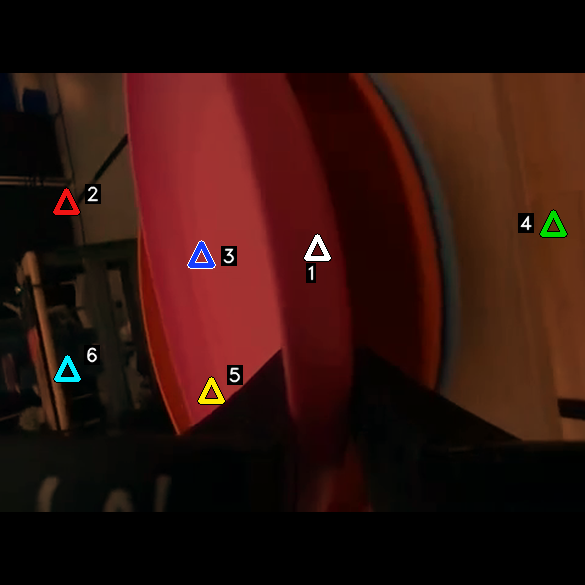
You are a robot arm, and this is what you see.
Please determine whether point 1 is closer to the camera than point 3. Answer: Yep.
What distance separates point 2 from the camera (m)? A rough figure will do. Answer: 3.75 m.
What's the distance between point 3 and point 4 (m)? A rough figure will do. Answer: 0.21 m.
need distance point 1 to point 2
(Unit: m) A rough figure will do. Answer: 4.34 m.
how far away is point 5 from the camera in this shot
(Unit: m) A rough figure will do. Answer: 0.20 m.
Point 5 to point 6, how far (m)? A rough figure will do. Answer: 2.80 m.
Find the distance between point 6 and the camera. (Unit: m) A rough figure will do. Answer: 2.57 m.
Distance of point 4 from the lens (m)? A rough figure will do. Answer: 0.23 m.
